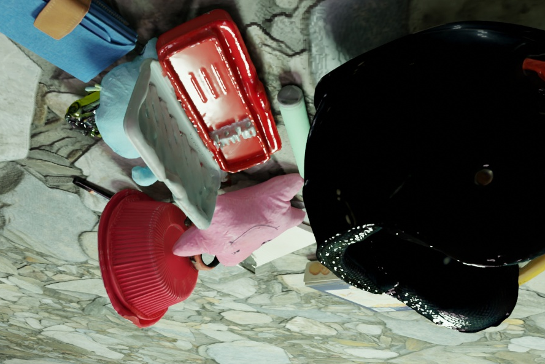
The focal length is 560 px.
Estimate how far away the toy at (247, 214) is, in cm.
74.6
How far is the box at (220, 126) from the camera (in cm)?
54.9
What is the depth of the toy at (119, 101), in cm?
56.9
